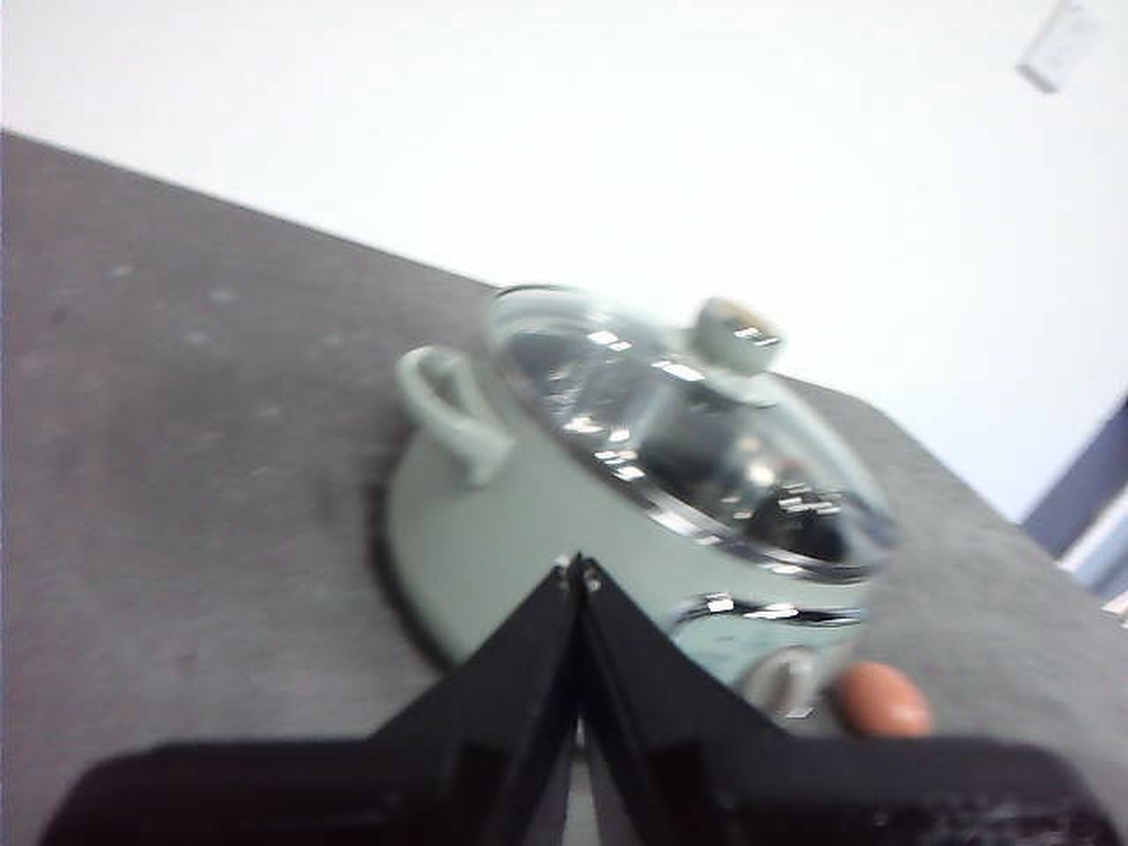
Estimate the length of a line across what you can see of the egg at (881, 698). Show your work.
Actual size ~ 5.2 cm
Opposite edges: (836, 698), (924, 698)
Apparent size = 924 - 836 = 88 px
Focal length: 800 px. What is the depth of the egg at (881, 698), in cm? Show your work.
Depth = focal length * actual size / apparent size = 800 * 5.2 / 88 = 47.3 cm
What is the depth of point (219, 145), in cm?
69.9
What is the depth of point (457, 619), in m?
0.352
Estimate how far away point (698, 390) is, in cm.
38.1
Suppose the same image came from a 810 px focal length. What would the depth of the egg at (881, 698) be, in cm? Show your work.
Depth = focal length * actual size / apparent size = 810 * 5.2 / 88 = 47.9 cm
